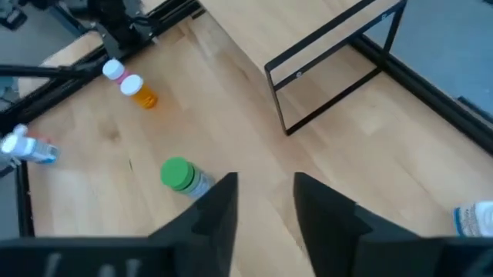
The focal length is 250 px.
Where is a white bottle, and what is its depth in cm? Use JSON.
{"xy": [26, 148], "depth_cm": 49.2}
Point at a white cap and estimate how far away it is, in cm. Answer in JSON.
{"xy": [131, 85], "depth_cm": 48.3}
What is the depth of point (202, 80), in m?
0.528
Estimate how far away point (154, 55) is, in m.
0.600
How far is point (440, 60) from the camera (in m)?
1.171
